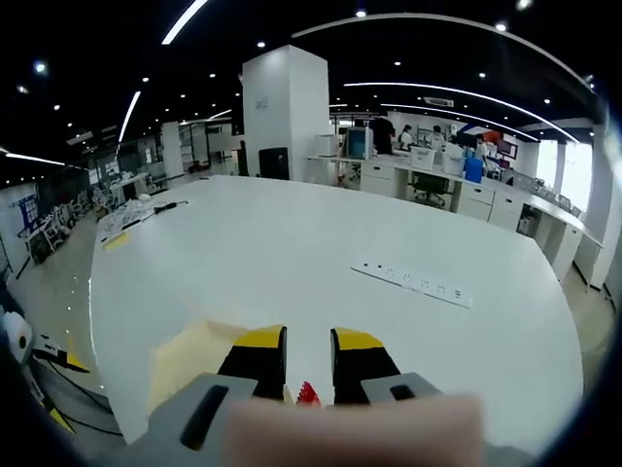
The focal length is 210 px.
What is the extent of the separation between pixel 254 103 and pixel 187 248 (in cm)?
310.6

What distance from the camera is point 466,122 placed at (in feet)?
14.75

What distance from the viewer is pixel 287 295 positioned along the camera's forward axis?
393mm

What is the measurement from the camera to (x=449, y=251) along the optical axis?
1.627 ft

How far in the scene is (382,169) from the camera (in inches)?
83.81

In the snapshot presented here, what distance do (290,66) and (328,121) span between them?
1236mm

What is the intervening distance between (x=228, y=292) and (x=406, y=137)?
5932 mm

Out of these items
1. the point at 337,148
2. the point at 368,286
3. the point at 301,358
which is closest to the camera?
the point at 301,358

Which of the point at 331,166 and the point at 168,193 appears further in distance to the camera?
the point at 331,166

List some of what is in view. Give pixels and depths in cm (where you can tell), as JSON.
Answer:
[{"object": "long white power strip", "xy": [412, 283], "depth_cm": 39.9}, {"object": "small red snack", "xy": [308, 393]}, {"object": "counter", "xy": [322, 243], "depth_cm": 56.9}, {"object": "white pillar", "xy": [284, 112], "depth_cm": 252.4}, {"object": "tray", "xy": [190, 350], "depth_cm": 25.3}]

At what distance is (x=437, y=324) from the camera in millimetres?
293

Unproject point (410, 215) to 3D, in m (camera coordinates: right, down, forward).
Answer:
(0.400, -0.084, 0.736)

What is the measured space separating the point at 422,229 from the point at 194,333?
69.8 cm

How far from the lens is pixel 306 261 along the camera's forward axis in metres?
0.50

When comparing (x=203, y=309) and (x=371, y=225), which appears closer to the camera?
(x=203, y=309)

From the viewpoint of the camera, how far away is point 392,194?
7.353 feet

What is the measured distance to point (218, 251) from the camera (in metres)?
0.54

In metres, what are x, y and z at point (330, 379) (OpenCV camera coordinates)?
(0.031, 0.197, 0.233)
